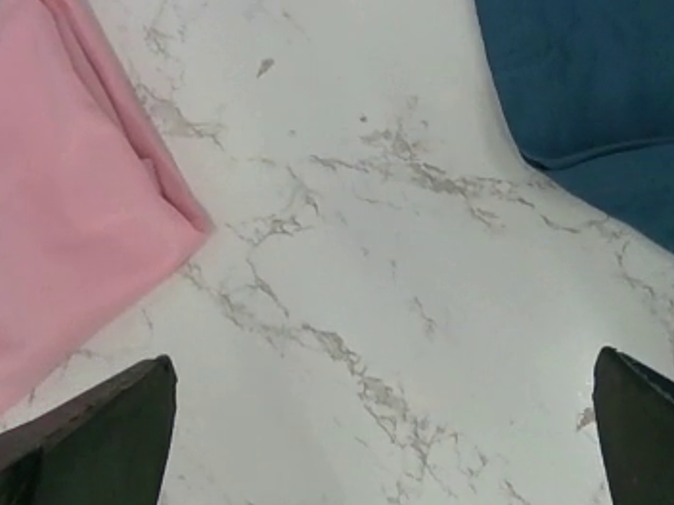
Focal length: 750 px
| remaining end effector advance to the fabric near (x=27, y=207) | 8 in |
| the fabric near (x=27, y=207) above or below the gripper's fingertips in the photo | above |
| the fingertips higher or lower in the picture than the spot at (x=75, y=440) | higher |
